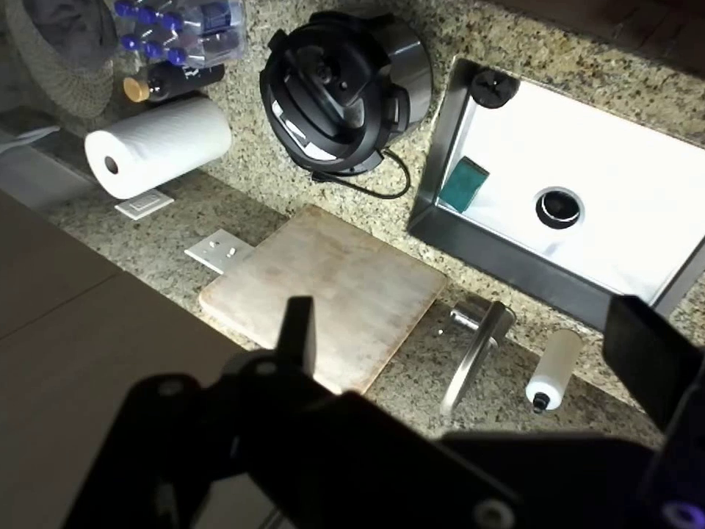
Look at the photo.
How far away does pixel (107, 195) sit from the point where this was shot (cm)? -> about 128.8 centimeters
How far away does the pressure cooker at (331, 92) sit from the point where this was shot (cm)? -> about 77.5 centimeters
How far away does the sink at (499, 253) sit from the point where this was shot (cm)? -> about 116.9 centimeters
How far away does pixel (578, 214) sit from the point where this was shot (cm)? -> about 109.2 centimeters
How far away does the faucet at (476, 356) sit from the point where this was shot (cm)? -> about 82.8 centimeters
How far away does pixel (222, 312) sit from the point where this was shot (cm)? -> about 101.3 centimeters
